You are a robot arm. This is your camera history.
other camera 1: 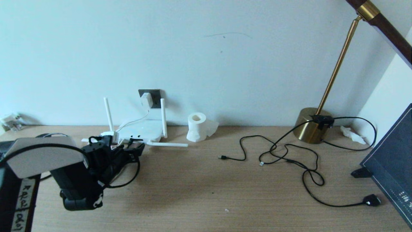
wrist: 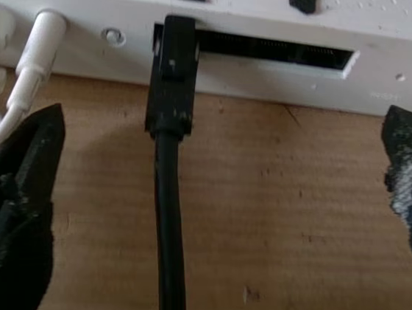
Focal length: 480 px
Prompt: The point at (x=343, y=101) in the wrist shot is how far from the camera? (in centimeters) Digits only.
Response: 15

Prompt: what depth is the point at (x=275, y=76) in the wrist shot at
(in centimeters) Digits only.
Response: 14

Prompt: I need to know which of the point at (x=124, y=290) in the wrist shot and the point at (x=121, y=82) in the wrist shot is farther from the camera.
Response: point at (x=121, y=82) in the wrist shot

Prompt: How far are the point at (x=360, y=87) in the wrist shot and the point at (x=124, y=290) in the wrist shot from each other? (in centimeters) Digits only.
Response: 9

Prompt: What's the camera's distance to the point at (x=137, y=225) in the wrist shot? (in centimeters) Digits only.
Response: 13

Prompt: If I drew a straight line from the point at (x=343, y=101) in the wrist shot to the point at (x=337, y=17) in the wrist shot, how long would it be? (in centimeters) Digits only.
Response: 3

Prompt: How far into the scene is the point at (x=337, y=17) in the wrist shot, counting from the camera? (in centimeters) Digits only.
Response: 13

